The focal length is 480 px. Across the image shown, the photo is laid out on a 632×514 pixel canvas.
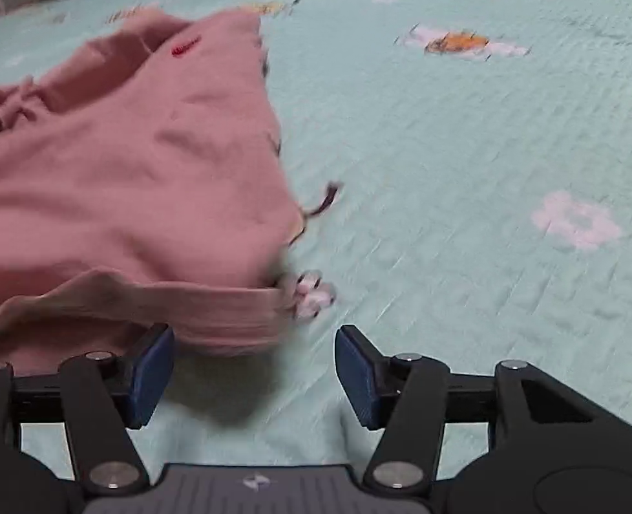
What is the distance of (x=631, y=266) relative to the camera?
225 mm

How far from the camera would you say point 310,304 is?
236mm

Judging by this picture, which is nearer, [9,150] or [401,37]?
[9,150]

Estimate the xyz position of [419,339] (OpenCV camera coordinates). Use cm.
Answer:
(4.7, 3.8, 21.4)

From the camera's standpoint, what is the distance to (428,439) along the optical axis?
0.225ft

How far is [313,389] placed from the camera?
198 millimetres

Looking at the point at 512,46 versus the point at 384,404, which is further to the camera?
the point at 512,46

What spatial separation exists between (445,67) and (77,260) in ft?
1.32

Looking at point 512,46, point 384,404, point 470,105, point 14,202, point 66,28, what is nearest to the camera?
point 384,404

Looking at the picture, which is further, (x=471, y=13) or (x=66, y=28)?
(x=66, y=28)

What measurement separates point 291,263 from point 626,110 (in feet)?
1.11

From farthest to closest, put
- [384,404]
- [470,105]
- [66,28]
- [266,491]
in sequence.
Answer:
[66,28] > [470,105] > [384,404] > [266,491]

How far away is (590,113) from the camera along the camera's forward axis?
1.176ft

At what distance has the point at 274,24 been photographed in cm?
63.0

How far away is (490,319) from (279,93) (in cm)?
30.6

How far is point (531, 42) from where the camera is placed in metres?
0.50

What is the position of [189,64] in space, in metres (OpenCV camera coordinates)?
(-0.114, -0.176, 0.407)

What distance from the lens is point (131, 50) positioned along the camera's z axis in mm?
446

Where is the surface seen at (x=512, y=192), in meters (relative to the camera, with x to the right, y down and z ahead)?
(0.126, -0.038, 0.289)

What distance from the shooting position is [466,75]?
17.15 inches

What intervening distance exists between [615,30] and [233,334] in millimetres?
682

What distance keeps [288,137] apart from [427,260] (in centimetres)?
17.0

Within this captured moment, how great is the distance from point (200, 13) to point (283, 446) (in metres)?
0.78
